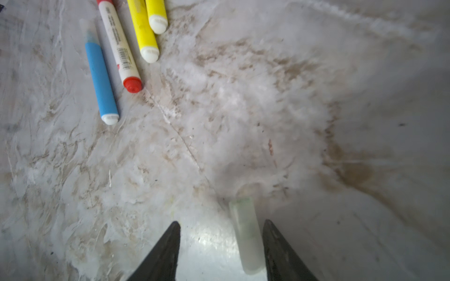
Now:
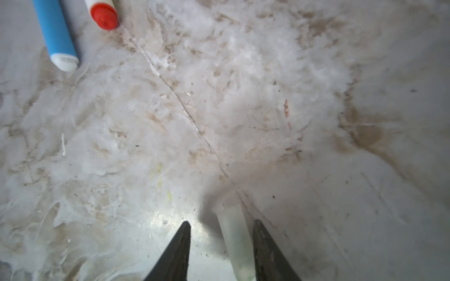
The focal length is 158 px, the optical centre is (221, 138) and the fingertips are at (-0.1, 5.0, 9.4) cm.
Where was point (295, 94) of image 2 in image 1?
[278, 134]
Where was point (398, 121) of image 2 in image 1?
[388, 158]
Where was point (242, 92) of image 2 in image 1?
[232, 134]
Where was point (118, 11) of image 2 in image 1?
[142, 77]
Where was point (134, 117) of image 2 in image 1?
[153, 157]
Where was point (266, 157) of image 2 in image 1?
[256, 193]
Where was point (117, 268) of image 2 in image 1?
out of view
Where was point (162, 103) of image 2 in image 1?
[172, 145]
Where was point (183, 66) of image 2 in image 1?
[186, 114]
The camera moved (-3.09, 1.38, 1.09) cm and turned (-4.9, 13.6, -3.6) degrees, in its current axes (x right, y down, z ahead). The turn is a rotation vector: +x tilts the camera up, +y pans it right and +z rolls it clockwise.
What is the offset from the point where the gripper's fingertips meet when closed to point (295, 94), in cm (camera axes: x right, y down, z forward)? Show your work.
Match in image 1: (278, 134)
Lens distortion: small
Without the rotation = (278, 134) rotated by (4.9, -13.6, 3.6) degrees = (239, 123)
Shift in x = 239 - 295 = -56 px
Pixels from centre = 239 - 221 = 18 px
Depth = (focal length × move right - pixels from centre × move ahead) / shift = (158 × (-3.09) - 18 × 1.09) / (-56) = (-488.22 - 19.62) / (-56) = -507.84 / (-56) = 9.1 cm
Right of the camera = (x - centre x) × depth / focal length = (295 - 221) × 9.1 / 158 = 4.3 cm
Down from the camera = (y - centre y) × depth / focal length = (94 - 138) × 9.1 / 158 = -2.5 cm
From the fingertips = (right, down, depth) - fingertips = (4.3, -2.5, 9.1) - (-0.1, 5.0, 9.4) = (4.4, -7.5, -0.3) cm
Is that point where the fingertips would close? no
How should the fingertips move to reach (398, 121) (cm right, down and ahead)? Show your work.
Match in image 1: (388, 158)
Lens distortion: small
Without the rotation = (388, 158) rotated by (4.9, -13.6, 3.6) degrees = (322, 149)
Shift in x = 322 - 398 = -76 px
Pixels from centre = 322 - 221 = 101 px
Depth = (focal length × move right - pixels from centre × move ahead) / shift = (158 × (-3.09) - 101 × 1.09) / (-76) = (-488.22 - 110.09) / (-76) = -598.31 / (-76) = 7.9 cm
Right of the camera = (x - centre x) × depth / focal length = (398 - 221) × 7.9 / 158 = 8.8 cm
Down from the camera = (y - centre y) × depth / focal length = (121 - 138) × 7.9 / 158 = -0.9 cm
From the fingertips = (right, down, depth) - fingertips = (8.8, -0.9, 7.9) - (-0.1, 5.0, 9.4) = (8.9, -5.9, -1.5) cm
Is that point where the fingertips would close? no
